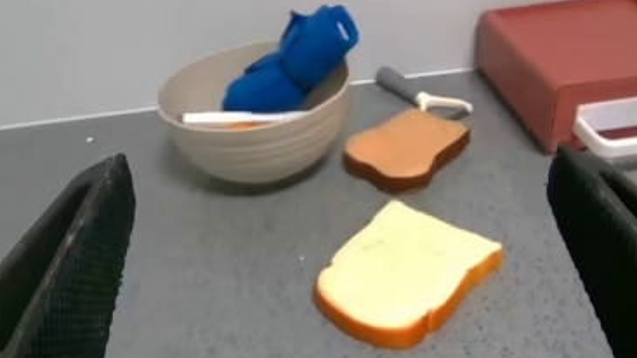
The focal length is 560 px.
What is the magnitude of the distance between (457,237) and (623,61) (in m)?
0.271

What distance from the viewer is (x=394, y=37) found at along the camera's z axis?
0.721 metres

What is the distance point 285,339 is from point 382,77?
0.414 m

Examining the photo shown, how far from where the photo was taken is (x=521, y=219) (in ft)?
1.650

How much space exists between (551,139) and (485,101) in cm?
13.2

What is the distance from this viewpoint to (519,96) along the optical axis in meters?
0.613

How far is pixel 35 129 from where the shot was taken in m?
0.738

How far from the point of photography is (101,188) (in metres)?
0.100

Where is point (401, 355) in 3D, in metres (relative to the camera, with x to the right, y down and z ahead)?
(0.059, 0.126, 0.399)

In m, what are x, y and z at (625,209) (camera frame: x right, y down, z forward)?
(0.051, 0.005, 0.096)

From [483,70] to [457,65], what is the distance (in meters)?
0.044

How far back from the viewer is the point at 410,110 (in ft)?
2.051

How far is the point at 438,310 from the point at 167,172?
1.133ft

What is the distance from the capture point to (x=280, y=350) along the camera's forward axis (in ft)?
1.344

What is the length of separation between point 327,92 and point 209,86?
0.134 m

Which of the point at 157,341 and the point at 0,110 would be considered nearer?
the point at 157,341

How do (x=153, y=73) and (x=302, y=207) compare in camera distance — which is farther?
(x=153, y=73)

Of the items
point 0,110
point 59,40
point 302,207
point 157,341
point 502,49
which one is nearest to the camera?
point 157,341

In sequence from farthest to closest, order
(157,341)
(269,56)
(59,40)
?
(59,40) → (269,56) → (157,341)

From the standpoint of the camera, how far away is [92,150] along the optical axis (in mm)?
674

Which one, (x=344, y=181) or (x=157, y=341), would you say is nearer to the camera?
(x=157, y=341)

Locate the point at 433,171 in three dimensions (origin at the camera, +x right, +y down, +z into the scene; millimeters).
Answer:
(112, -7, 560)

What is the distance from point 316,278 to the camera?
44.2 cm
